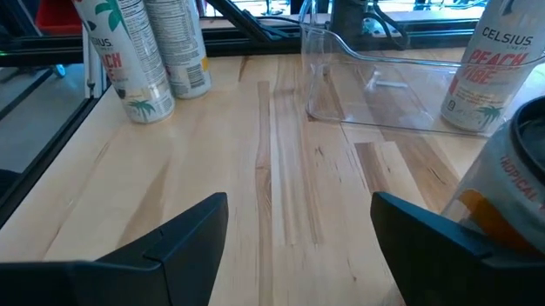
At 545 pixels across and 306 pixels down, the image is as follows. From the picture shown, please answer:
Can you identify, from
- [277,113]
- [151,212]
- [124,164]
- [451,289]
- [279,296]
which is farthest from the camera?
[277,113]

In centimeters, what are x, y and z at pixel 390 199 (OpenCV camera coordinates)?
(4.0, 1.6, 9.4)

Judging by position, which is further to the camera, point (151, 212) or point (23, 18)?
point (23, 18)

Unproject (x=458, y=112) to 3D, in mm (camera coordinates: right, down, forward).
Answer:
(202, -44, 302)

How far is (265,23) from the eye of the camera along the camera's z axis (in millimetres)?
472

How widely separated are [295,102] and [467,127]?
0.642 ft

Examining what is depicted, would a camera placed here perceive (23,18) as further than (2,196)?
Yes

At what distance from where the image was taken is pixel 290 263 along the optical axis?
0.206 m

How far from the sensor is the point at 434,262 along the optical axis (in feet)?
0.227

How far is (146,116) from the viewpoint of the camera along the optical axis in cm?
32.7

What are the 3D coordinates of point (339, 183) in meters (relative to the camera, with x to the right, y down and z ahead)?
(0.061, 0.028, 0.258)

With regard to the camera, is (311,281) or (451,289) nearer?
(451,289)

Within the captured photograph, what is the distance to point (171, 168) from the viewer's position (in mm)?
281

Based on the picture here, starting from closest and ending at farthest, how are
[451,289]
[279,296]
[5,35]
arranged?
[451,289] → [279,296] → [5,35]

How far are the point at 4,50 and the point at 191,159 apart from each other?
1.419 ft

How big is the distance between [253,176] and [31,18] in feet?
8.615

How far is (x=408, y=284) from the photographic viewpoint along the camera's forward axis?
8.1cm

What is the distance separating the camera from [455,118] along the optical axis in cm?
30.7

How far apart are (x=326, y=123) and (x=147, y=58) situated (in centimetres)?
20.4

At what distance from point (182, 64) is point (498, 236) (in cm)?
33.6

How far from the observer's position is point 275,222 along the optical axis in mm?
231

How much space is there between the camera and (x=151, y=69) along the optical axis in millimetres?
301

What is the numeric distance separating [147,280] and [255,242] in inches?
6.80
